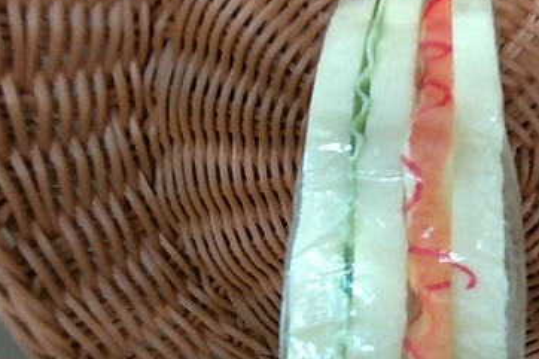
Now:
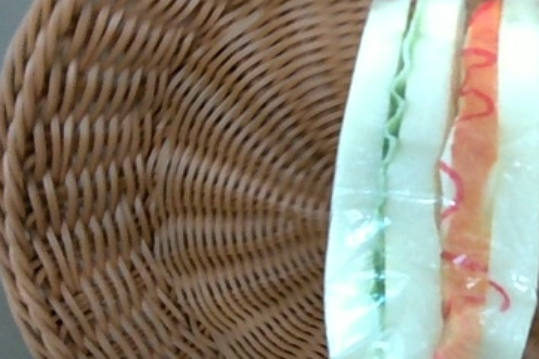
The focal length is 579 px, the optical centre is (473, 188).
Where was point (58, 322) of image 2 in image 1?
[30, 273]
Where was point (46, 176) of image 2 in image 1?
[7, 82]
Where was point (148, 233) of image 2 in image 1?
[147, 164]
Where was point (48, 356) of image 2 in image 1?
[17, 316]
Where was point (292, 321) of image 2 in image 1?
hidden
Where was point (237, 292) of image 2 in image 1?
[259, 242]
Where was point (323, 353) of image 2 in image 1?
hidden
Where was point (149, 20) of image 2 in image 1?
out of view
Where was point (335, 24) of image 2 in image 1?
out of view
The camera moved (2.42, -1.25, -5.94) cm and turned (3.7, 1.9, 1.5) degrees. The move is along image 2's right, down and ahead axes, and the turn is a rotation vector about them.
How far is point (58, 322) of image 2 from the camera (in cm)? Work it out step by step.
Same point in image 1: (30, 273)
Lens distortion: small
Corrected for the turn = (30, 273) rotated by (-3.7, -1.9, -1.5) degrees = (-4, 327)
Shift in x = -4 - 58 = -62 px
Pixels from centre = -4 - 473 = -477 px
Depth = (focal length * move right - pixels from centre * move ahead) / shift = (579 * 2.42 - (-477) * (-5.94)) / (-62) = (1401.18 - 2833.38) / (-62) = -1432.2 / (-62) = 23.1 cm
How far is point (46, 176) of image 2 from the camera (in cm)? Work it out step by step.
Same point in image 1: (7, 82)
Lens distortion: small
Corrected for the turn = (7, 82) rotated by (-3.7, -1.9, -1.5) degrees = (-23, 131)
Shift in x = -23 - 46 = -69 px
Pixels from centre = -23 - 473 = -496 px
Depth = (focal length * move right - pixels from centre * move ahead) / shift = (579 * 2.42 - (-496) * (-5.94)) / (-69) = (1401.18 - 2946.24) / (-69) = -1545.06 / (-69) = 22.4 cm
